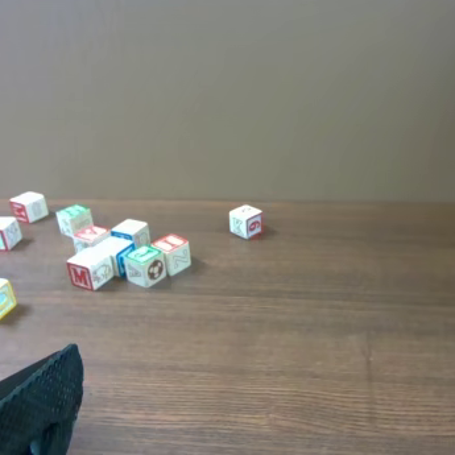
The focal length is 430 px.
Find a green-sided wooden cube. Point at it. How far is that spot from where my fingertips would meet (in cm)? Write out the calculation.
Where the fingertips would meet: pixel (287, 373), depth ≈ 9.5 cm
Green-sided wooden cube: pixel (144, 259), depth ≈ 42.9 cm
Ahead = object depth - fingertip depth = 42.9 - 9.5 = 33.4 cm
Right of the fingertips ≈ -14.5 cm
Down from the fingertips ≈ 0.8 cm
Distance = √(ahead² + right² + down²) = √(33.4² + (-14.5)² + 0.8²) = 36.4 cm
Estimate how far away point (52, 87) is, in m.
0.58
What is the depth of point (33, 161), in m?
0.62
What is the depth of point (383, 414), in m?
0.30
